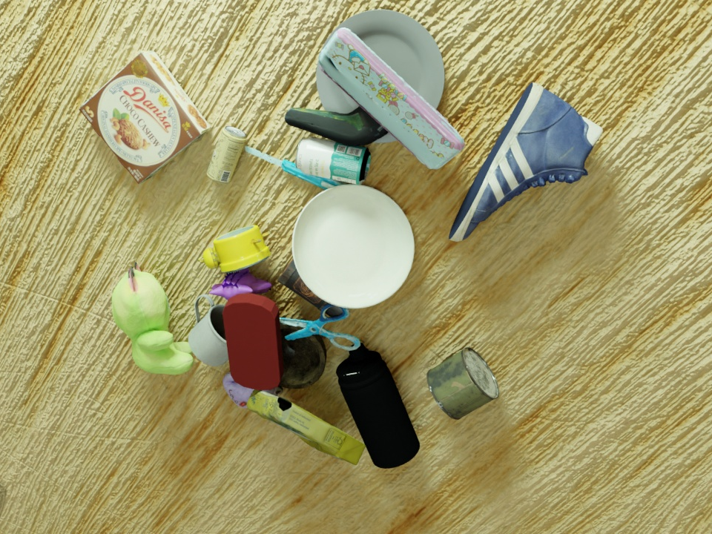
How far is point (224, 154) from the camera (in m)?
1.005
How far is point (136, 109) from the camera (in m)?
1.008
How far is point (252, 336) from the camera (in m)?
1.040
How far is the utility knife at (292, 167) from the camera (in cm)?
102.0
